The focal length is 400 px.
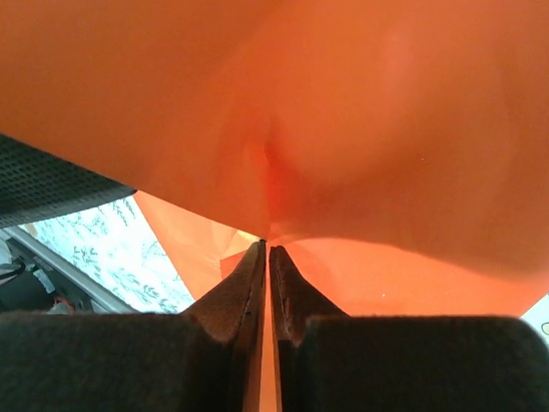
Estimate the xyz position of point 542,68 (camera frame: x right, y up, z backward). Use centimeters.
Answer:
(7.8, 4.0, -11.4)

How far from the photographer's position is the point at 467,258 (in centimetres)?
15.8

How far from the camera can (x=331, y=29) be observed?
0.465 ft

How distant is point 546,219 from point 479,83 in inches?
2.07

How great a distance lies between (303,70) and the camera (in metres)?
0.157

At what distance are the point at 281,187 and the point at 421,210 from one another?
69 mm

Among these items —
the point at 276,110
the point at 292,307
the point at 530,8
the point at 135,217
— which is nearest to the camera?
the point at 292,307

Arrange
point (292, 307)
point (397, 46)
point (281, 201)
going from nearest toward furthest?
1. point (292, 307)
2. point (397, 46)
3. point (281, 201)

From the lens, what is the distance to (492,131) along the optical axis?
0.131m

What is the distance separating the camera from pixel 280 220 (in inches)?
8.27

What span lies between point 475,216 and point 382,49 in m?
0.070

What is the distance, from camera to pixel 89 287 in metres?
0.455

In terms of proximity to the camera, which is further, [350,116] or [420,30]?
[350,116]

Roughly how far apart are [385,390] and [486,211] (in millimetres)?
134

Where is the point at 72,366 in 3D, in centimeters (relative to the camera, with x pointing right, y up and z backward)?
(-1.6, -1.3, -3.2)

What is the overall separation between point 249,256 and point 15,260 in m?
0.574

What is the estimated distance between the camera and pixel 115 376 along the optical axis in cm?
3.1

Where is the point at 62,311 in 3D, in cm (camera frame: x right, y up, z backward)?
(-28.3, -14.1, -52.2)

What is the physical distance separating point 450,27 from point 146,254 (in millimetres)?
283

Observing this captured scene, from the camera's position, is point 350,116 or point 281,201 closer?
point 350,116

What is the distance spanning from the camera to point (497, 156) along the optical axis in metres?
0.134

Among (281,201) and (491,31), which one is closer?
(491,31)

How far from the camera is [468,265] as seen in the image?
0.160 m
